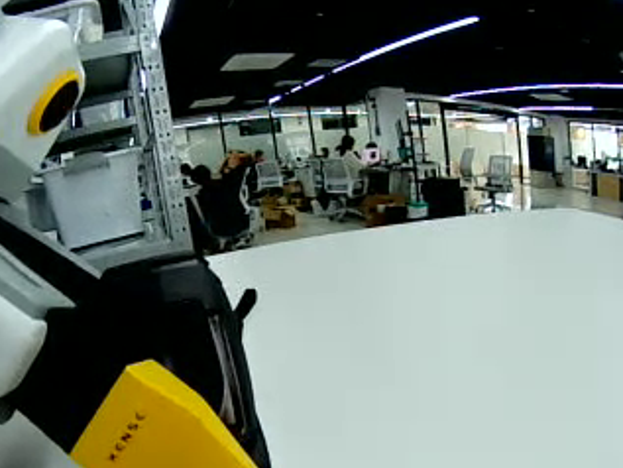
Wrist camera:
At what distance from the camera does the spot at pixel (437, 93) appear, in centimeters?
598.4 centimeters from the camera.

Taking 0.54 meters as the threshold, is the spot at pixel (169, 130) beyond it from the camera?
Yep

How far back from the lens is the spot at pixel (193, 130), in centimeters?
Approximately 566.6 centimeters.

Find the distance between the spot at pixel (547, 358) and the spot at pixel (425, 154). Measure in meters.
approx 5.686 meters

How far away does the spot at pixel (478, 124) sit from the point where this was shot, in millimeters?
Looks like 6083 millimeters.

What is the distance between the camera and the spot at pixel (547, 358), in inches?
Roughly 8.2 inches from the viewpoint.

